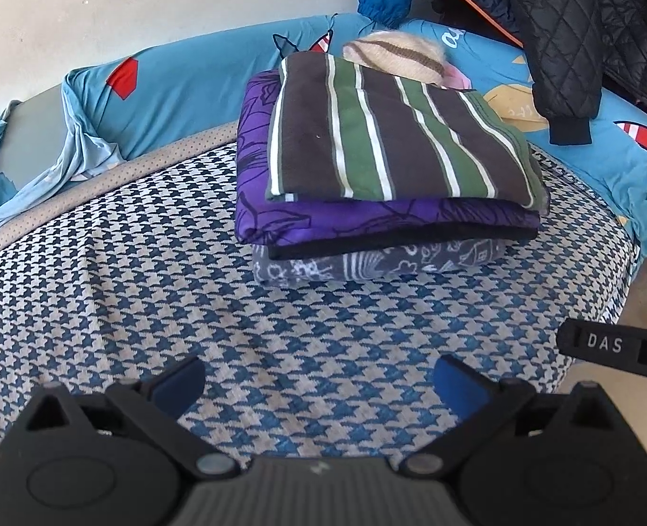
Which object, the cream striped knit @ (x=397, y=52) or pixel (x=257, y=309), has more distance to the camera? cream striped knit @ (x=397, y=52)
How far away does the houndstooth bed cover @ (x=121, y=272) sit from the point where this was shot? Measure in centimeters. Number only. 32.5
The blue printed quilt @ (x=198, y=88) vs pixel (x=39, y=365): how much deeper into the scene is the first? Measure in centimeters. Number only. 23.8
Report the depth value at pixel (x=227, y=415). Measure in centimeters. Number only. 23.2
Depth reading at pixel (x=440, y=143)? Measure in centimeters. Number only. 26.1
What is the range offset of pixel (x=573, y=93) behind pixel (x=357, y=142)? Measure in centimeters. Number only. 8.3
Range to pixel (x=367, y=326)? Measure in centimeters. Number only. 28.7
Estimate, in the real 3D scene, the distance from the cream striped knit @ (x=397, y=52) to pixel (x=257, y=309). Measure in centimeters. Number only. 45.4
